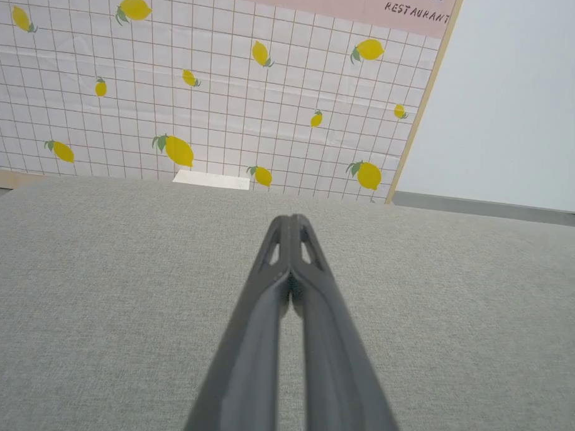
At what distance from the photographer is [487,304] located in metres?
0.308

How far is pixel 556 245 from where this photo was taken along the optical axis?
443 mm

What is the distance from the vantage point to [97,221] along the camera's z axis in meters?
0.330

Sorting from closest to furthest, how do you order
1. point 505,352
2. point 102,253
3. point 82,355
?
point 82,355 → point 505,352 → point 102,253

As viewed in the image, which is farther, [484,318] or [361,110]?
[361,110]

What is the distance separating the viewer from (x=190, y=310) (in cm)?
24.8

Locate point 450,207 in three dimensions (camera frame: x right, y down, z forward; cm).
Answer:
(65.2, -3.6, 125.7)

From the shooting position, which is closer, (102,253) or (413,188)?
(102,253)

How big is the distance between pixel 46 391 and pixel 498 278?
415 mm

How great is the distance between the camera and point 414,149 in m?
1.112

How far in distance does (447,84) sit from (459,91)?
52mm

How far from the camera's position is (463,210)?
4.184ft

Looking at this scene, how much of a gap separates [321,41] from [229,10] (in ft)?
0.781

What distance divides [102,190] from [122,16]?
560 millimetres

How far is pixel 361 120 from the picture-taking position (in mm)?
880

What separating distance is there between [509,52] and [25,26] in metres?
1.367

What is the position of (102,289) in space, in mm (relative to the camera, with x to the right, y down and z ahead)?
(-154, 62, 251)

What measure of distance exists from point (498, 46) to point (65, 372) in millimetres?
1264

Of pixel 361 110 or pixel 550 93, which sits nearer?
pixel 361 110

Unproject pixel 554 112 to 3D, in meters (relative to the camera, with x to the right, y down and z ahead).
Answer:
(0.939, -0.364, 1.074)

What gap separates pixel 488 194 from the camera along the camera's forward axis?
124.2 centimetres

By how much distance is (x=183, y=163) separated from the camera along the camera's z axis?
0.918 meters

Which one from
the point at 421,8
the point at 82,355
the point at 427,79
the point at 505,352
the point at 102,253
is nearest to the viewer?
the point at 82,355
